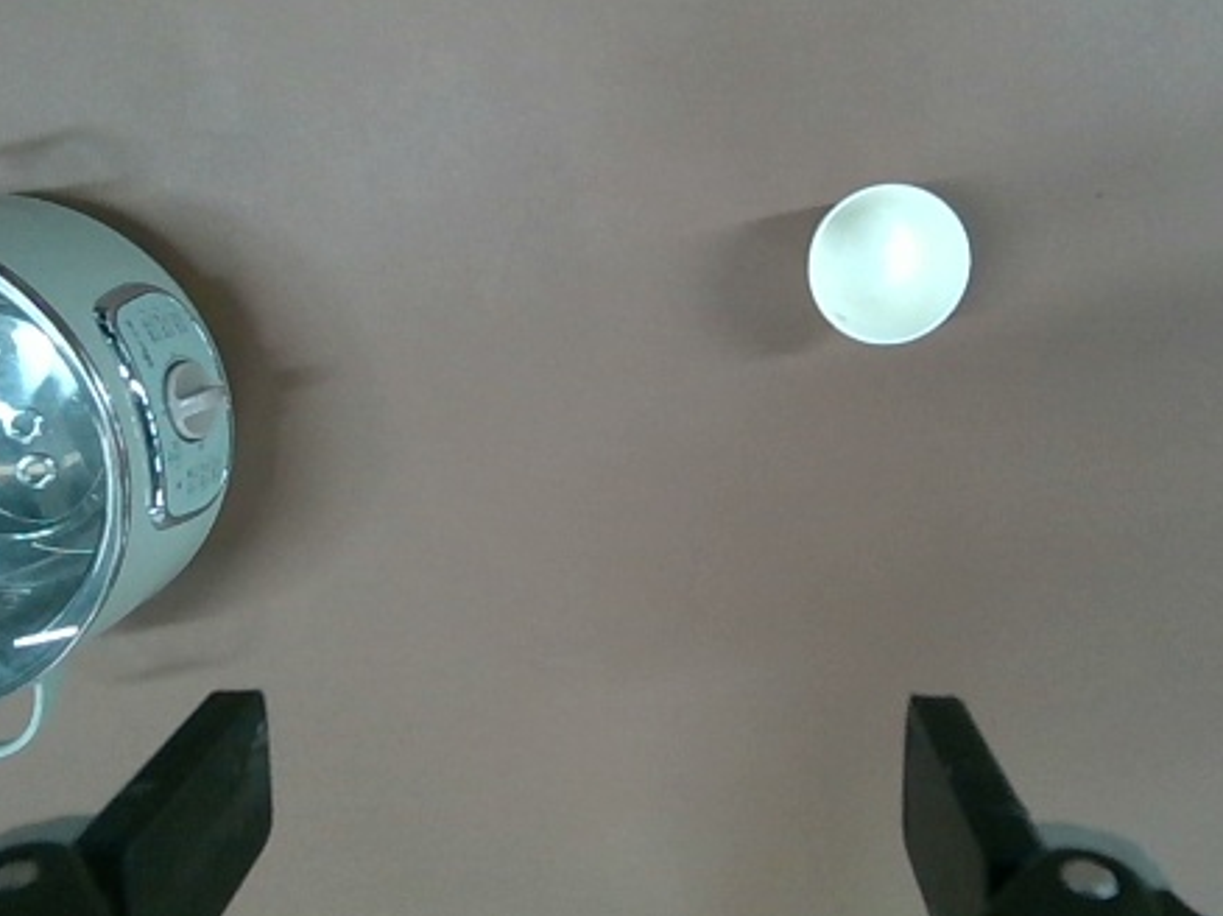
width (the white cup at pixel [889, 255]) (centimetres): 8.1
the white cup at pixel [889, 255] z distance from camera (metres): 0.564
